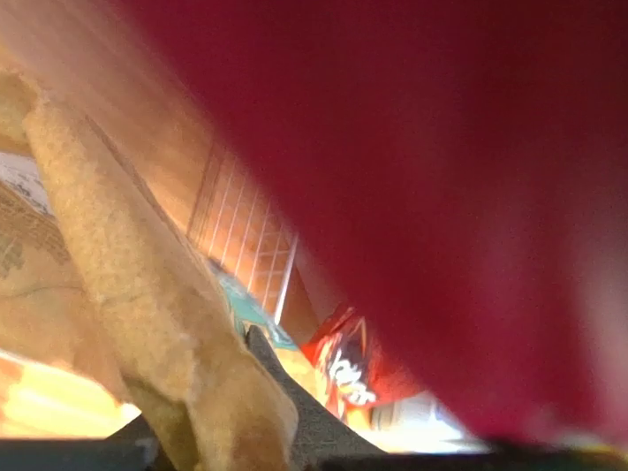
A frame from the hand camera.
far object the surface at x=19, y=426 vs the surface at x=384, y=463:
The surface at x=19, y=426
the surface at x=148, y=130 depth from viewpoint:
34.8 cm
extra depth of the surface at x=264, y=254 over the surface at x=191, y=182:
7.3 cm
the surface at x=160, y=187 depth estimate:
35.3 cm
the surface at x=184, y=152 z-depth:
37.5 cm
